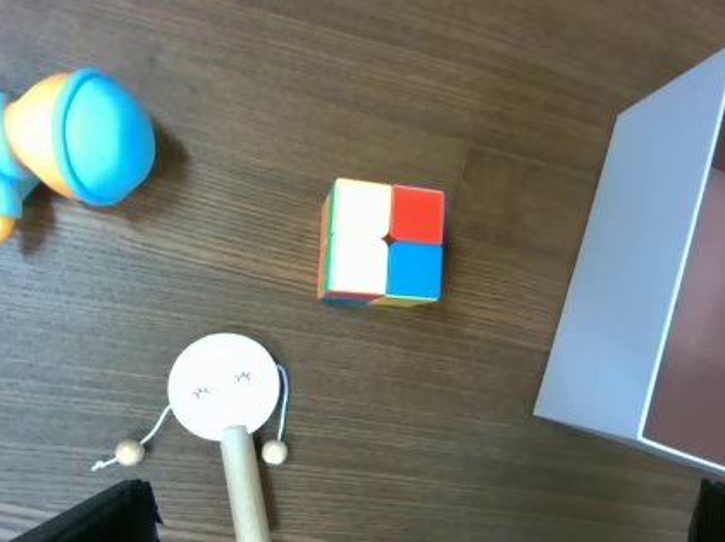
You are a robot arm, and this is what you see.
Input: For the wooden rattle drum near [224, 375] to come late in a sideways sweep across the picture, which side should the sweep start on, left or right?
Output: right
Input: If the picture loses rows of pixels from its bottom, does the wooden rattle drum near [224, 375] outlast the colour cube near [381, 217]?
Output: no
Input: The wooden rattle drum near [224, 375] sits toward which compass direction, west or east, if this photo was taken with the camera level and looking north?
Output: west
